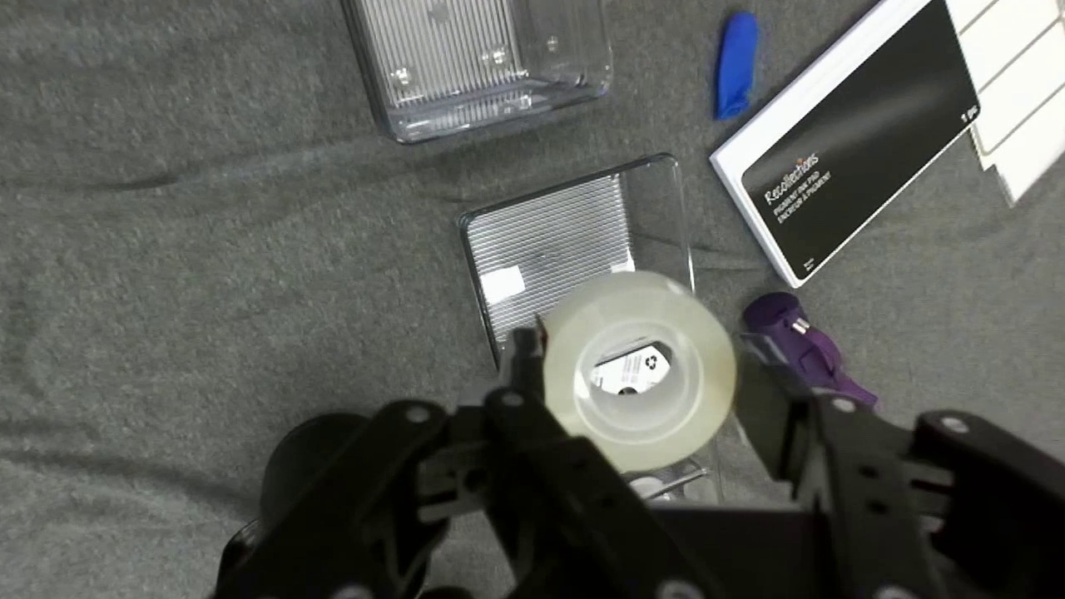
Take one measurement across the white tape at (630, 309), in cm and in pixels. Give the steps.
Real span ~ 5.6 cm
Opposite edges: (565, 298), (707, 440)
Span in the image = sqrt((707 - 565)**2 + (440 - 298)**2) = 201 px
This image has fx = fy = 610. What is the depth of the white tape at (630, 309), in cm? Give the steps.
Depth = focal length * real span / span in the image = 610 * 5.6 / 201 = 17.0 cm
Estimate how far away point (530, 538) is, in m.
0.101
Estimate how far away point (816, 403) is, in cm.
12.8
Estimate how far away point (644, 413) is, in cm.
17.6
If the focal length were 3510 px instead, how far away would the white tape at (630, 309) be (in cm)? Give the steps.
Depth = focal length * real span / span in the image = 3510 * 5.6 / 201 = 97.8 cm
